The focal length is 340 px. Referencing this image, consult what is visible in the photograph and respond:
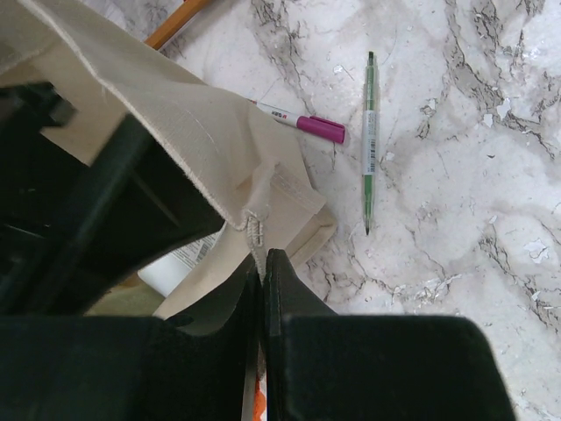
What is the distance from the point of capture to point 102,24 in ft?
0.471

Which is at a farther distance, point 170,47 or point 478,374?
point 170,47

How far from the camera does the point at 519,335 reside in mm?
227

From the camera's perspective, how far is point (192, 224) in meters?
0.165

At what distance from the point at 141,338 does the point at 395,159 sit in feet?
0.825

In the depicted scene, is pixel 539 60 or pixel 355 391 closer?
pixel 355 391

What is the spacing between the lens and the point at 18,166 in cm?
11.8

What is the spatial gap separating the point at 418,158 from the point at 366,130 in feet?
0.142

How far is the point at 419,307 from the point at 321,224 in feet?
0.317

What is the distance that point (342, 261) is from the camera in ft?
0.922

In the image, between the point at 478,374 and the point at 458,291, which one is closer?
the point at 478,374

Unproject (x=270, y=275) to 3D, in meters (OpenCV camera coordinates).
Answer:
(-0.004, 0.020, 0.113)

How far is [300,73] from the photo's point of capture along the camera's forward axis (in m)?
0.290

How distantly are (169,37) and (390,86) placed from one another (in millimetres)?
224

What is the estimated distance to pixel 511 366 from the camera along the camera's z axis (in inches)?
9.06

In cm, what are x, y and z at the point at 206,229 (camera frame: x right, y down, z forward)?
(-3.9, 0.7, 17.4)

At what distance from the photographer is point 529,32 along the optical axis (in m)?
0.217

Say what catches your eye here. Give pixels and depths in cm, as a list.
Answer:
- pink marker (302, 125): 28.2 cm
- green pen (369, 140): 25.9 cm
